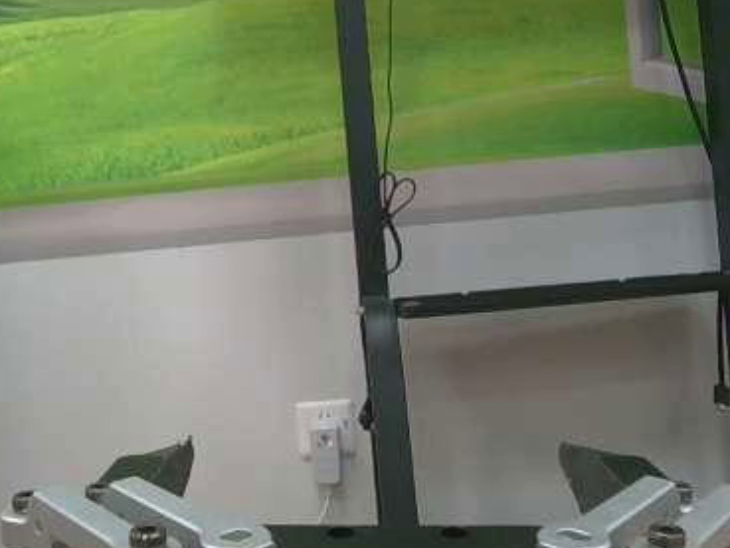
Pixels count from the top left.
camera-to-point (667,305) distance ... 1.182m
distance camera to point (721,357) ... 1.077m
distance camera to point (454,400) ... 1.182m
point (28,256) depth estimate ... 1.169m
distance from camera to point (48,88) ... 1.170m
